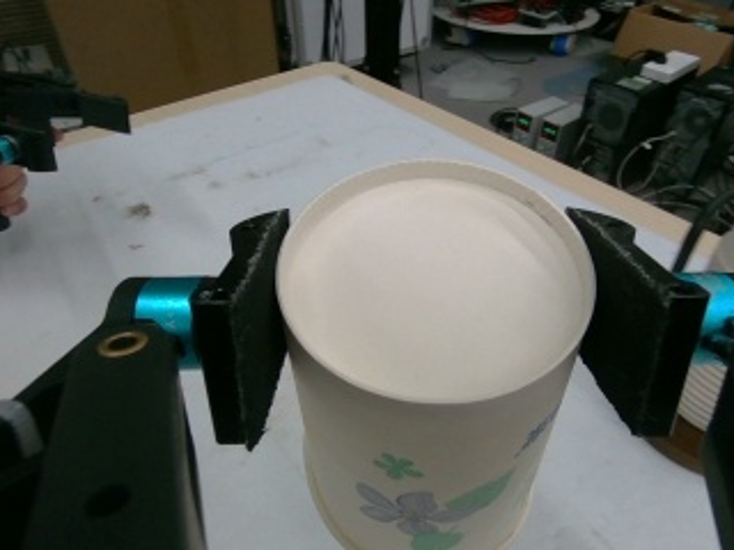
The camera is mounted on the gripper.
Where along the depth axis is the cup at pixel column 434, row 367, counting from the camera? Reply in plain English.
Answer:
It's 7.6 centimetres away.
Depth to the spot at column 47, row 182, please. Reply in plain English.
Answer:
The spot at column 47, row 182 sits about 51.2 centimetres away.
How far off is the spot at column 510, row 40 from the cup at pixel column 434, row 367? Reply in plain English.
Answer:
Close to 328.1 centimetres.
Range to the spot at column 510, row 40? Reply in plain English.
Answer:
It's about 291.6 centimetres away.
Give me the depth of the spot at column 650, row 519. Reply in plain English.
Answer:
Estimated at 25.2 centimetres.
